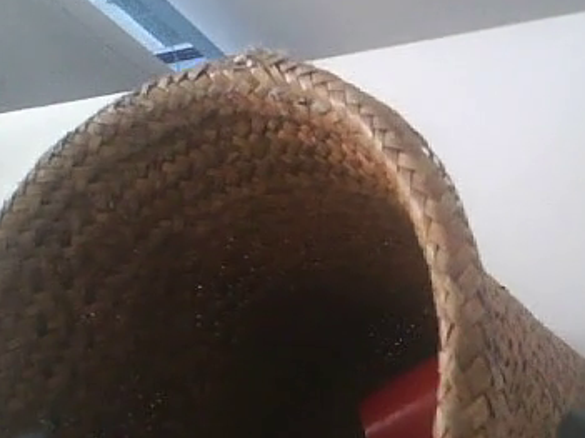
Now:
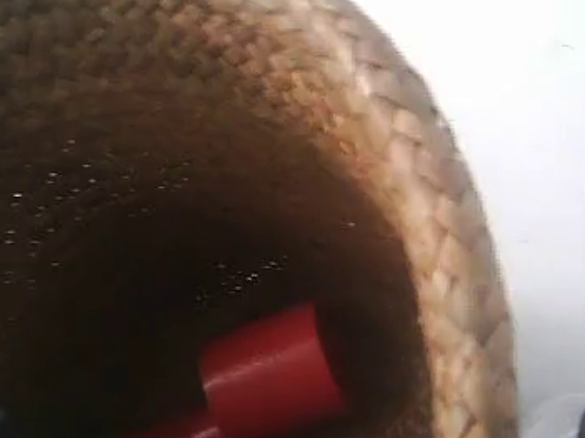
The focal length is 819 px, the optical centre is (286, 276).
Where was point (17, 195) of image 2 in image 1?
[199, 287]
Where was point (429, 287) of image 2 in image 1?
[427, 257]
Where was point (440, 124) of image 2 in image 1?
[426, 157]
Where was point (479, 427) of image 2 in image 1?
[454, 328]
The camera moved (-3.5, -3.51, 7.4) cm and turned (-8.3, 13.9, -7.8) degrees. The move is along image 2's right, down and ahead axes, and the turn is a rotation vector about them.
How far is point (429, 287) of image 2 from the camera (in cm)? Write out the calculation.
Same point in image 1: (427, 257)
Lens distortion: small
Corrected for the turn = (427, 257) rotated by (8.3, -13.9, 7.8) degrees = (237, 144)
Disparity in x = 237 - 429 = -192 px
Pixels from centre = 237 - 286 = -49 px
Depth = (focal length * move right - pixels from centre * move ahead) / disparity = (819 * (-3.5) - (-49) * 7.4) / (-192) = (-2866.5 - (-362.6)) / (-192) = -2503.9 / (-192) = 13.0 cm
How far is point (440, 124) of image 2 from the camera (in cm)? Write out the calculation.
Same point in image 1: (426, 157)
Lens distortion: small
Corrected for the turn = (426, 157) rotated by (8.3, -13.9, 7.8) degrees = (251, 42)
Disparity in x = 251 - 440 = -189 px
Pixels from centre = 251 - 286 = -35 px
Depth = (focal length * move right - pixels from centre * move ahead) / disparity = (819 * (-3.5) - (-35) * 7.4) / (-189) = (-2866.5 - (-259)) / (-189) = -2607.5 / (-189) = 13.8 cm
